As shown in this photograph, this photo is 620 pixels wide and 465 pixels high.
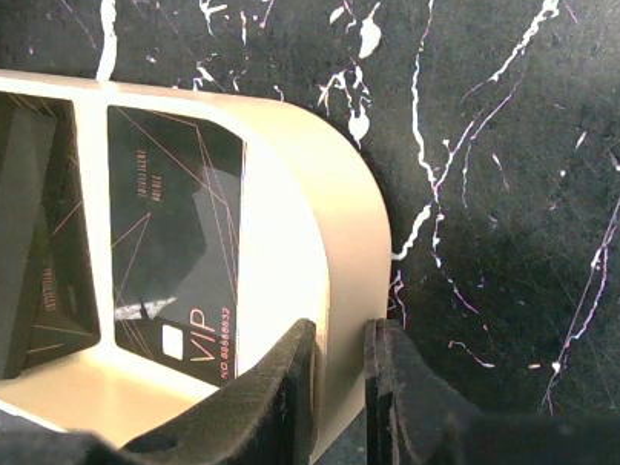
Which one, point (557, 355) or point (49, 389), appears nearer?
point (557, 355)

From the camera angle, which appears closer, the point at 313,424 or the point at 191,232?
the point at 313,424

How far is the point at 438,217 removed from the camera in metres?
0.153

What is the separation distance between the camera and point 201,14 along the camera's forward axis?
18.0cm

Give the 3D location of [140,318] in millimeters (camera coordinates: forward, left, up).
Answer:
(210, 57, -29)

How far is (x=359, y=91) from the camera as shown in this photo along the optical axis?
15.8 cm

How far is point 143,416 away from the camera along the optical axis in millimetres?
193

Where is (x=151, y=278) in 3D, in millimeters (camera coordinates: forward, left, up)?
(204, 52, -15)

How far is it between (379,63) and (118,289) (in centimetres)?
11.9

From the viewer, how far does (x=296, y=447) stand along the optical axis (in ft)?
0.331

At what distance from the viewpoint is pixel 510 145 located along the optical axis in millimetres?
140

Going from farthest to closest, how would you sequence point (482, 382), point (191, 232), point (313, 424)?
1. point (191, 232)
2. point (482, 382)
3. point (313, 424)

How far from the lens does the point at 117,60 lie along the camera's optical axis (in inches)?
7.89

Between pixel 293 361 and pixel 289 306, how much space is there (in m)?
0.064

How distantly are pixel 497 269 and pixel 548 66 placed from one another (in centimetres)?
4.9

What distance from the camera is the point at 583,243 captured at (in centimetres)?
13.5

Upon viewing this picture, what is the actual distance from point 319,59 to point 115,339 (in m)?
0.124

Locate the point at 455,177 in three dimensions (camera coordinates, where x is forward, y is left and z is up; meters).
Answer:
(0.149, -0.036, 0.014)

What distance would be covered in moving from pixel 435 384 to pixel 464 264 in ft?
0.200

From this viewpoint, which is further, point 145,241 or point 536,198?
point 145,241

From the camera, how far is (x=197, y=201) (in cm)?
18.5

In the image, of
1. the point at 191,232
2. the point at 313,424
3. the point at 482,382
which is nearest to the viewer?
the point at 313,424

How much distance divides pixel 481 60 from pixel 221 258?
0.094 metres
